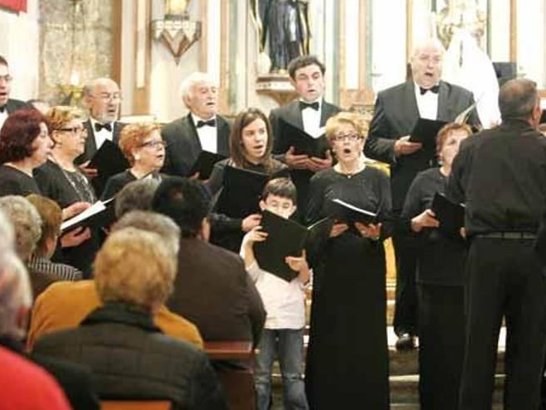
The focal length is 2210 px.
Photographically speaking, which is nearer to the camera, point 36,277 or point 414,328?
point 36,277

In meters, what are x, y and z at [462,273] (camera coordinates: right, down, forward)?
(0.84, 0.30, 9.74)

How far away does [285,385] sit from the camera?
9715mm

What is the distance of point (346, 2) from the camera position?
1922cm

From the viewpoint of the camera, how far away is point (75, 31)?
18307mm

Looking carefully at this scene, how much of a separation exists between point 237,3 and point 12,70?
10.1ft

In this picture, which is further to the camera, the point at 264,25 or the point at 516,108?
the point at 264,25

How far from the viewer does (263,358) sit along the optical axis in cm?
970

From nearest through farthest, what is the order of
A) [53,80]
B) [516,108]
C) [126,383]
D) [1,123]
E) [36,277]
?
[126,383], [36,277], [516,108], [1,123], [53,80]

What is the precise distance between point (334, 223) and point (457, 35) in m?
8.36

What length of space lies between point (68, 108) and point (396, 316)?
2.06 meters

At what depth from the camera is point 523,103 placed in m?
8.66

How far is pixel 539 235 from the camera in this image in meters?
7.22

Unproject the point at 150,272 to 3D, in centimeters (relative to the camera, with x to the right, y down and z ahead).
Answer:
(-30, 16, 536)

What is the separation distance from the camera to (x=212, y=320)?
6924 mm

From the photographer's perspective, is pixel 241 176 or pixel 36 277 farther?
pixel 241 176

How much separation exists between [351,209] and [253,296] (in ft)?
7.12

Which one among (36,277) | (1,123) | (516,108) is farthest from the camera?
(1,123)

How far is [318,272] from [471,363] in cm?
136

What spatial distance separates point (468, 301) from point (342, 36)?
10622mm

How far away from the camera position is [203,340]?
22.7 feet

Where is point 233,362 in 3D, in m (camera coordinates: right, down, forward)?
(-0.12, 0.50, 6.97)

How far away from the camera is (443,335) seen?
9.90 metres
